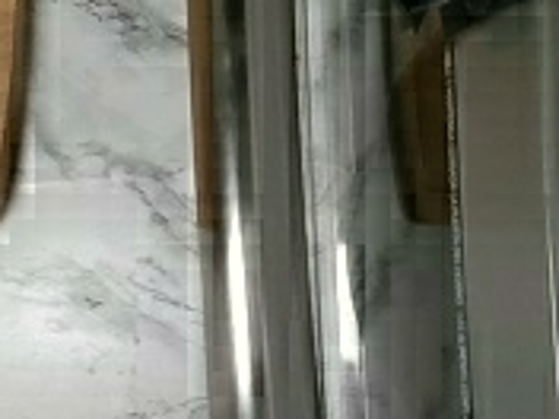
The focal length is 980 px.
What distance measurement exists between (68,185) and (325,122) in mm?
106

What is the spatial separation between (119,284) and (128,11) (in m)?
0.10

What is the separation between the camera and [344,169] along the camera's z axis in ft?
1.10

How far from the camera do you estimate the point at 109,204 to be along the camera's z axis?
37.4 centimetres

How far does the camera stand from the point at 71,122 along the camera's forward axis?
0.37 meters

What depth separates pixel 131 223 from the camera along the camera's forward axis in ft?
1.23

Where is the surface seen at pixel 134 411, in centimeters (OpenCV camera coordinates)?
(-5.5, 7.7, 37.4)

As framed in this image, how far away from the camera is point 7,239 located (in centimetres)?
37.3

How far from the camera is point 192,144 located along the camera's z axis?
14.33 inches

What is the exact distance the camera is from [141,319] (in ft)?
1.23

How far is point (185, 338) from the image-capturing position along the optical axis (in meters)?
0.37

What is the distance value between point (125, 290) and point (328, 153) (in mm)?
99

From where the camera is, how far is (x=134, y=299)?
0.37 metres

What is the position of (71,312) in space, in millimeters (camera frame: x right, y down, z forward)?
(-79, 39, 374)

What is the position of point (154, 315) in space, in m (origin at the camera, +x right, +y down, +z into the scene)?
(-0.048, 0.041, 0.374)

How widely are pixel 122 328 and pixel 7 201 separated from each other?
6.5 centimetres
